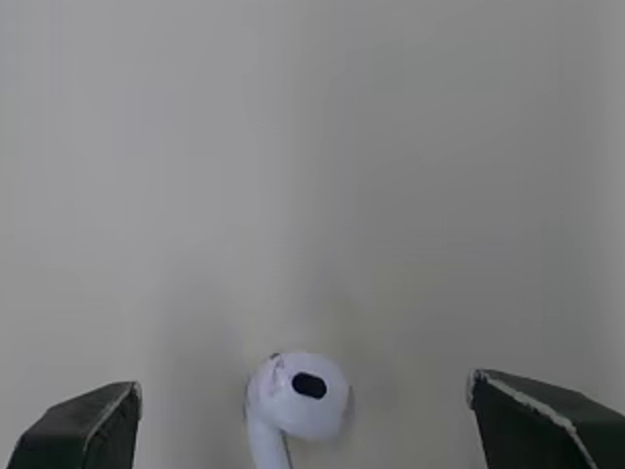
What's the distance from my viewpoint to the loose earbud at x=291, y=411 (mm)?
Around 133 millimetres

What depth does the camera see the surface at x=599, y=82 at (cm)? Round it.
Around 14 centimetres

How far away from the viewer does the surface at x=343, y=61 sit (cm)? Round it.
Around 13 centimetres

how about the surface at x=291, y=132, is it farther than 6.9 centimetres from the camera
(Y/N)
Y

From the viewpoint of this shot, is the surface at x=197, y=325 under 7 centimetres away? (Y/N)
N

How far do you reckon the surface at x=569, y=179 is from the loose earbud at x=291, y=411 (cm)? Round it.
Around 6 centimetres

